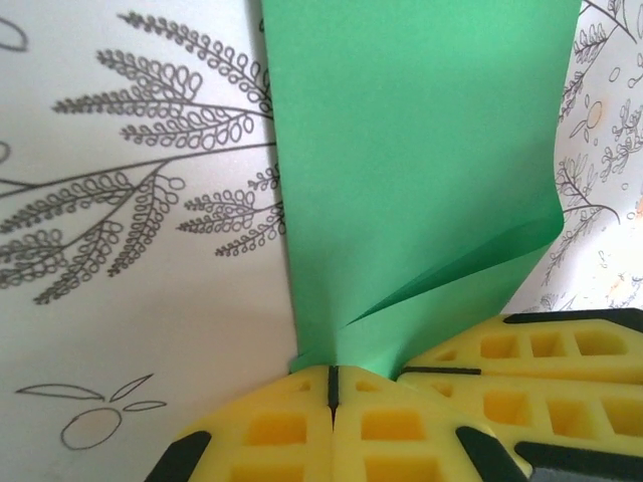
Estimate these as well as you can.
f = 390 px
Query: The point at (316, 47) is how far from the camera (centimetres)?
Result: 6.4 cm.
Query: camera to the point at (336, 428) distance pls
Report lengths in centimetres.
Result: 6.4 cm.
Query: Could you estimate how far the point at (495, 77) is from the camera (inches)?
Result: 3.6 in.
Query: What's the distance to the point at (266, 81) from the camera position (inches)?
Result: 2.4 in.
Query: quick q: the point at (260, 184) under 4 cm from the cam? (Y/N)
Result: N.
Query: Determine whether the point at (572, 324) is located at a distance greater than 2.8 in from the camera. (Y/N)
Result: Y.
